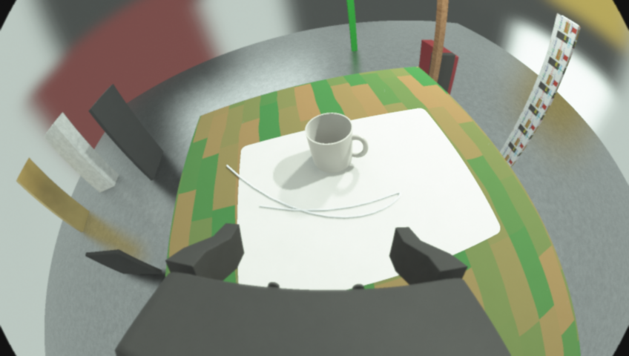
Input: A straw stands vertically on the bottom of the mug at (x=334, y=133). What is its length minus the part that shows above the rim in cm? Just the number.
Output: 7
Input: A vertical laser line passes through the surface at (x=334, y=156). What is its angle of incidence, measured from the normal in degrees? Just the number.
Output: 88
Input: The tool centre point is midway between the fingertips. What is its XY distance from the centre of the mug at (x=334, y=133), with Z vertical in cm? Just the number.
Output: 22
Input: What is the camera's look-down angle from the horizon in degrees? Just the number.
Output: 53
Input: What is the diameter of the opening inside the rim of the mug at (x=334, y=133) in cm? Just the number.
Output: 7
